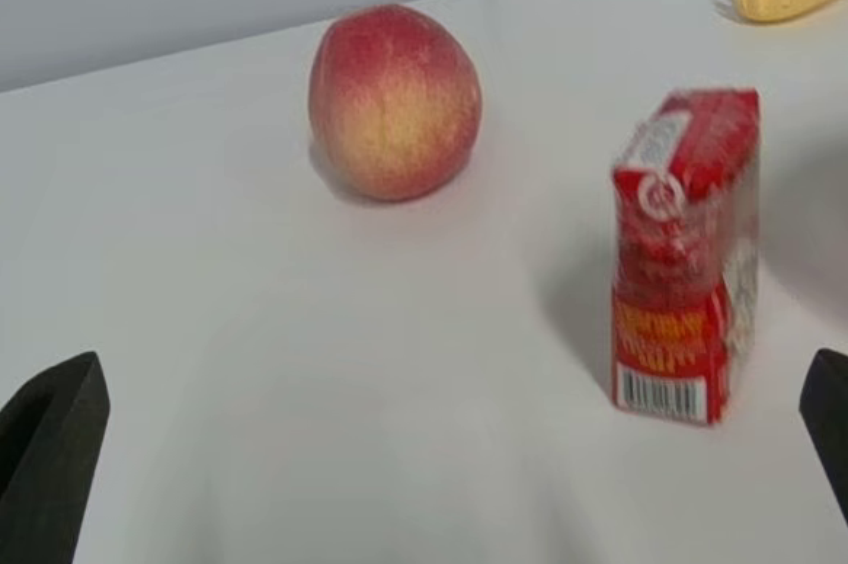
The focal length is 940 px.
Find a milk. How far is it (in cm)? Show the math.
Position in the image: (682, 256)
Opposite edges: (680, 421), (686, 89)
Apparent size = sqrt((686 - 680)^2 + (421 - 89)^2) = 332 px
Real size ≈ 9.6 cm
Depth = focal length * real size / apparent size = 940 * 9.6 / 332 = 27.2 cm
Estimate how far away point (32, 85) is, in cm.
57.5
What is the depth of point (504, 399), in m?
0.311
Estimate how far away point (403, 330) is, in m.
0.344
